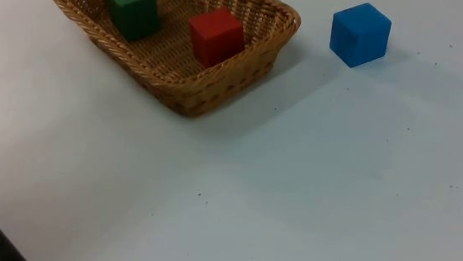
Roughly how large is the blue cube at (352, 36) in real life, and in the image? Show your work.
Actual size ≈ 7.6 cm
Opposite edges: (330, 44), (391, 24)
Apparent size = √((391 - 330)² + (44 - 24)²) = 64 px
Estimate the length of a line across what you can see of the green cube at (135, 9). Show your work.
Actual size ≈ 6.3 cm
Opposite edges: (111, 17), (156, 3)
Apparent size = √((156 - 111)² + (17 - 3)²) = 47 px
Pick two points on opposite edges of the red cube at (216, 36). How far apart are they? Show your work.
Actual size ≈ 6.5 cm
Opposite edges: (192, 45), (242, 28)
Apparent size = √((242 - 192)² + (45 - 28)²) = 53 px
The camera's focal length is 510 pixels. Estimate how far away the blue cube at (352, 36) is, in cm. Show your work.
Distance = focal length · actual size / apparent size = 510 · 7.6 / 64 = 60.6 cm
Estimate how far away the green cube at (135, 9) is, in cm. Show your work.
Distance = focal length · actual size / apparent size = 510 · 6.3 / 47 = 68.4 cm
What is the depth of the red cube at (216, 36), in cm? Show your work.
Distance = focal length · actual size / apparent size = 510 · 6.5 / 53 = 62.5 cm
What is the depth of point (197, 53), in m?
0.617
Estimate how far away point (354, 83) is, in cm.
60.4
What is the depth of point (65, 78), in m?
0.636
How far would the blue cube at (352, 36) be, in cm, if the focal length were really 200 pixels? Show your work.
Distance = focal length · actual size / apparent size = 200 · 7.6 / 64 = 23.8 cm
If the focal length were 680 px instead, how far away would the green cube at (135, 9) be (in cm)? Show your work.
Distance = focal length · actual size / apparent size = 680 · 6.3 / 47 = 91.1 cm
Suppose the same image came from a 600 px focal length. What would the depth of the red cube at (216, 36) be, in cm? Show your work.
Distance = focal length · actual size / apparent size = 600 · 6.5 / 53 = 73.6 cm
